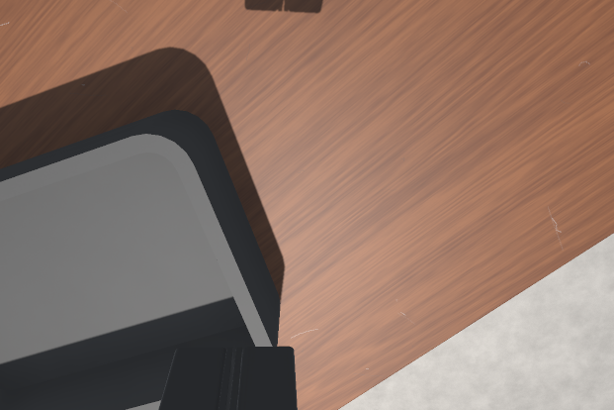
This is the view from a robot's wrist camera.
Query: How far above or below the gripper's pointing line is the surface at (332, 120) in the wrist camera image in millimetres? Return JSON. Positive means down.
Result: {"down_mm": -32}
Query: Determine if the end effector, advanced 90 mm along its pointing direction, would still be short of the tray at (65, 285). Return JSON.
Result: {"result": true}
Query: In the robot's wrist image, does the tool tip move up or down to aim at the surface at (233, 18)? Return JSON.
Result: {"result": "up"}
